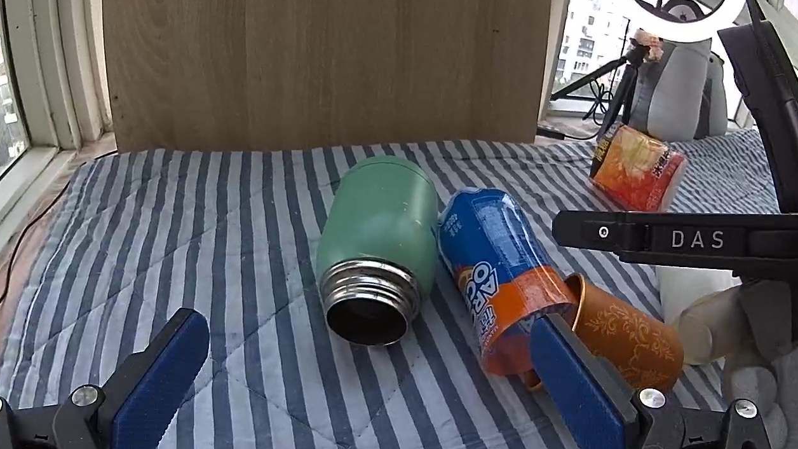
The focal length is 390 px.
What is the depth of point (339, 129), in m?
0.448
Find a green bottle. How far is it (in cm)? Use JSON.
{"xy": [376, 255], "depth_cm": 20.7}
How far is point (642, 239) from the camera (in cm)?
13.3
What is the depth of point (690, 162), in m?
0.488
